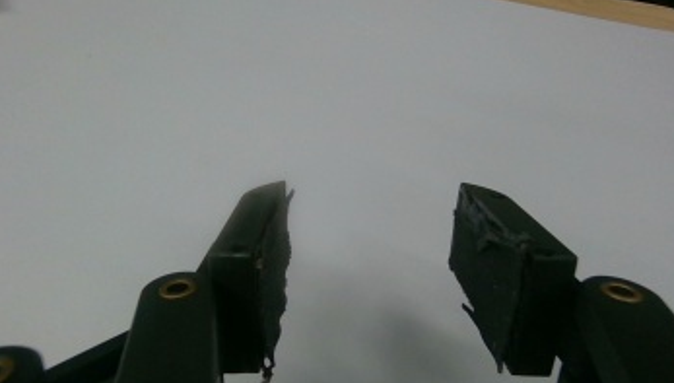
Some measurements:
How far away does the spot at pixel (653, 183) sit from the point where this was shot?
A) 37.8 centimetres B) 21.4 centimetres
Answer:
B
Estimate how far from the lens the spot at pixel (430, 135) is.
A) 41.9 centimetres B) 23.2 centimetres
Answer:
B
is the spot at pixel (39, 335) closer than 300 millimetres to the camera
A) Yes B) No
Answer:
A
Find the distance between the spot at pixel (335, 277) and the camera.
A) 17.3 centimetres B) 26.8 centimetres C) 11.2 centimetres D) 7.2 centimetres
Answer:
A
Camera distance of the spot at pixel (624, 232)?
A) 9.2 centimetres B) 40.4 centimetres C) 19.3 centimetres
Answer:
C
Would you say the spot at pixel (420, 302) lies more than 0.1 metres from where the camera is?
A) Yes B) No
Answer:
A
